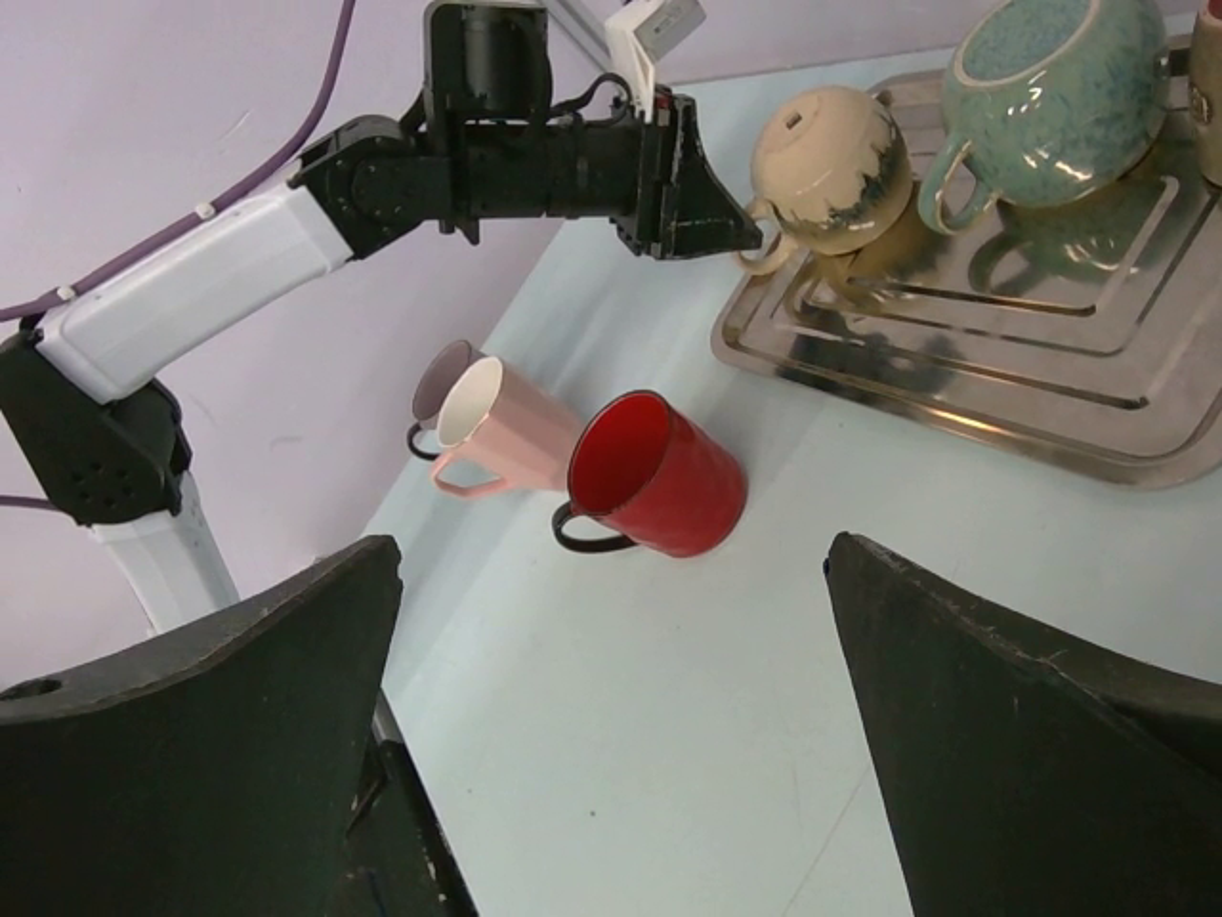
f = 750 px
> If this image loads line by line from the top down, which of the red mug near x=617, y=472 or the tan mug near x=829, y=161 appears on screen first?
The tan mug
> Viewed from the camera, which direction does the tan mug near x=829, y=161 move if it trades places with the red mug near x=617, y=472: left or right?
Left
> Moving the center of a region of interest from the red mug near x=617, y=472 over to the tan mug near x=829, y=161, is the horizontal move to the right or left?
Right
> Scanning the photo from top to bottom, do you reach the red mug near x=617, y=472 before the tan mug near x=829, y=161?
No
